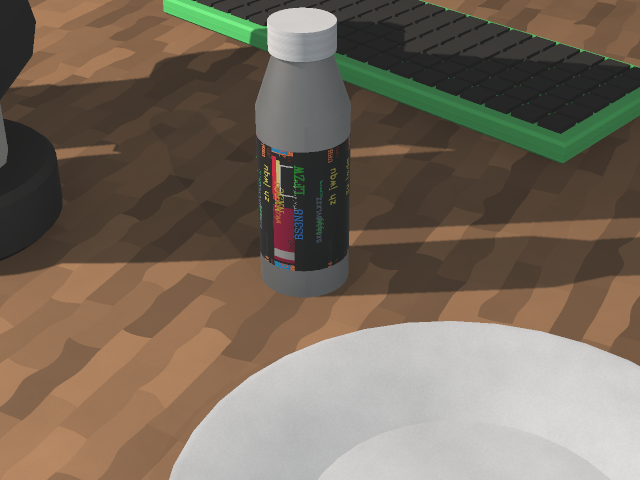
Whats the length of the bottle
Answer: 13.4 cm
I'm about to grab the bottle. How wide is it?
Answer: 4.1 cm
